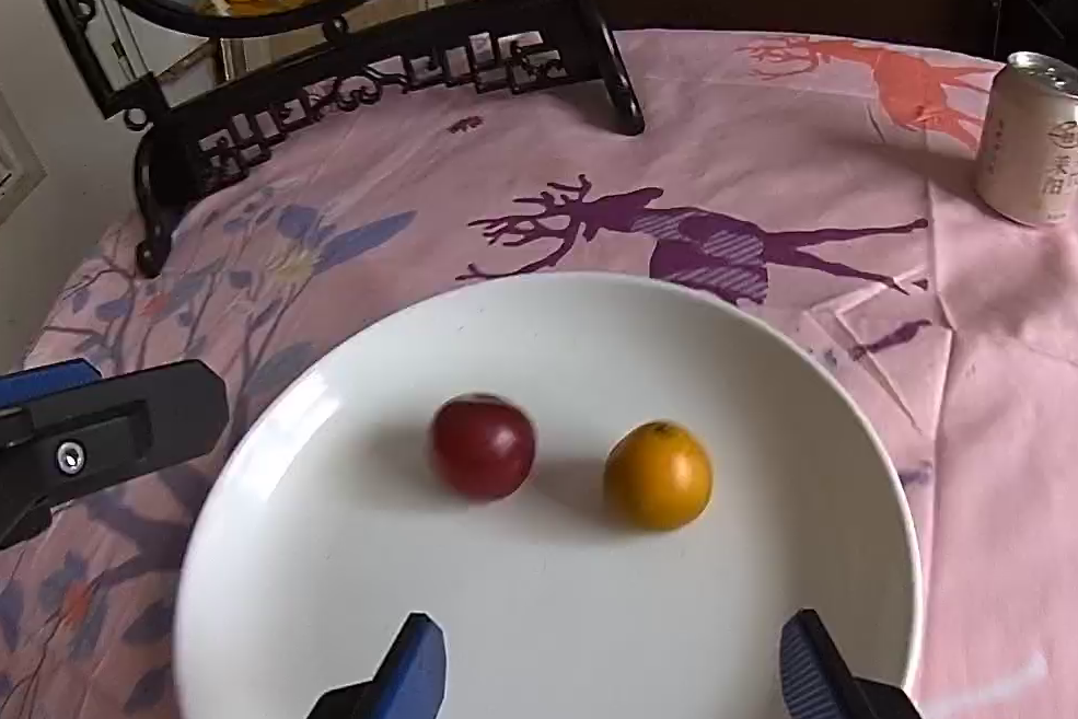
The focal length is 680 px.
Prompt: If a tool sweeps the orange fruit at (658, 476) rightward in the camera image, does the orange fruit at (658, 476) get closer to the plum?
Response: no

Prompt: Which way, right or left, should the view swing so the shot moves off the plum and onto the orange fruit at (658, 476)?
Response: right

